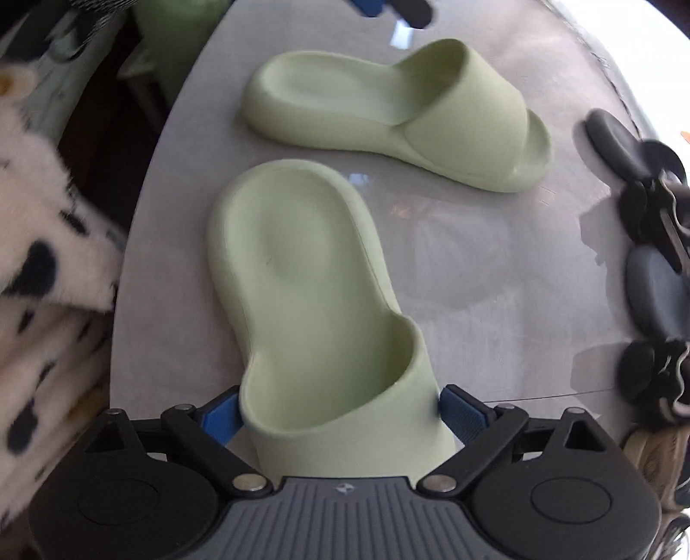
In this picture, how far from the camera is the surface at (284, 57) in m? About 0.20 meters.
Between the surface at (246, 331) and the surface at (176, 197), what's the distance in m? About 0.12 meters.
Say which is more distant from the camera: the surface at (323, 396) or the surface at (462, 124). The surface at (462, 124).
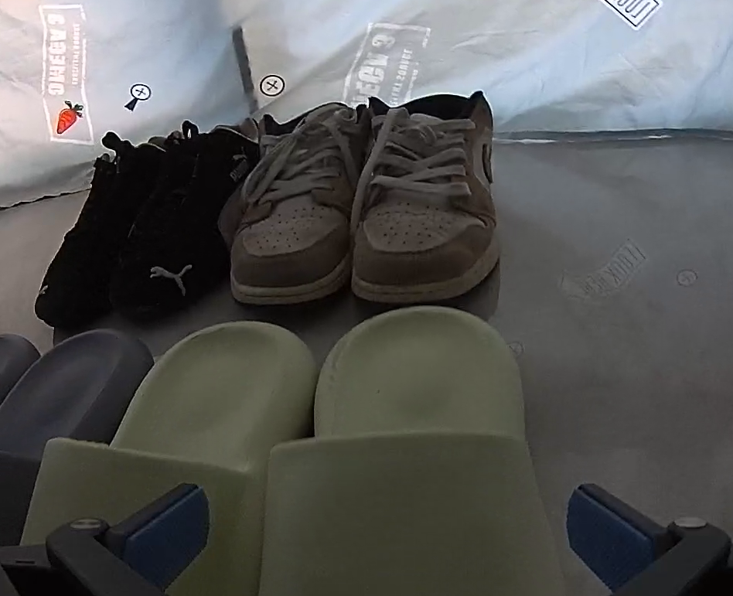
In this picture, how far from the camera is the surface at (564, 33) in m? About 0.54 meters.
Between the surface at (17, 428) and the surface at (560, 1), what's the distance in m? About 0.60 meters.
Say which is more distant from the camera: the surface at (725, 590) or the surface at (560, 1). The surface at (560, 1).
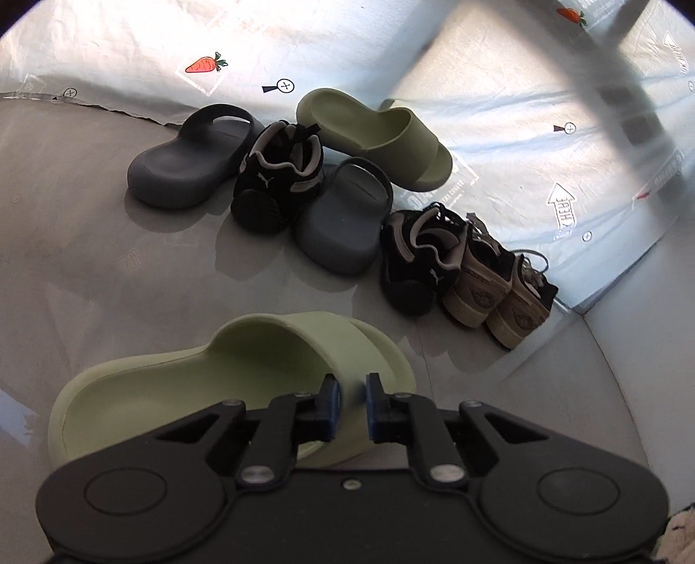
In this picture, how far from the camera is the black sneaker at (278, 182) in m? About 0.28 meters.
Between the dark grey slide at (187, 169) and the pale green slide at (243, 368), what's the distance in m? About 0.23 meters.
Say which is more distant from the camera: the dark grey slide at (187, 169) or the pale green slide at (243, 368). The dark grey slide.
